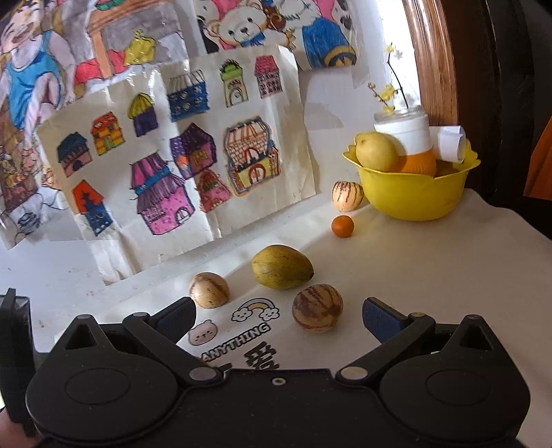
Query: If the yellow pear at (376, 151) is pushed straight away from the green fruit at (278, 266), which way does the yellow pear slide in the image, left or right?
a: right
b: left
Result: a
Query: Swinging the camera left or right would put the yellow pear closer to the centre of view. Which is it?
a: left
b: right
Result: b
